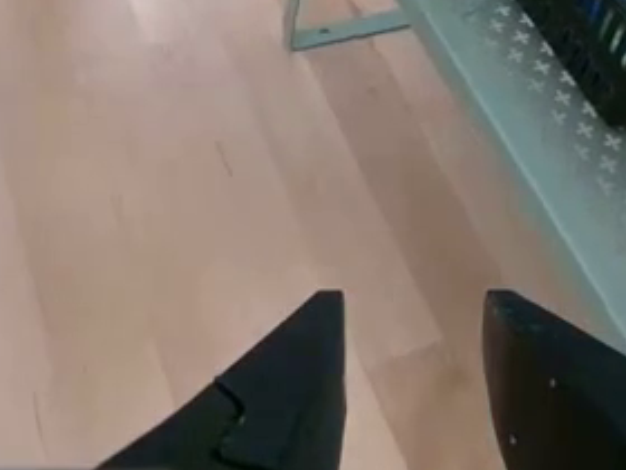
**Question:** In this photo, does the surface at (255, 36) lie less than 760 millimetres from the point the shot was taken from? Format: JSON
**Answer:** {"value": true}

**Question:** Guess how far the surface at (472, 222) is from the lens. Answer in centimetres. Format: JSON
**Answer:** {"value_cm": 42.1}

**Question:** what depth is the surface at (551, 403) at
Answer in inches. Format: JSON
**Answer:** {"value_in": 3.1}

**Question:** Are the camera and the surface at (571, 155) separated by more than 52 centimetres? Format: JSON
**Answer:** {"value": false}

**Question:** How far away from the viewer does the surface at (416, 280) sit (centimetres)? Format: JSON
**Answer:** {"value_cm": 39.9}

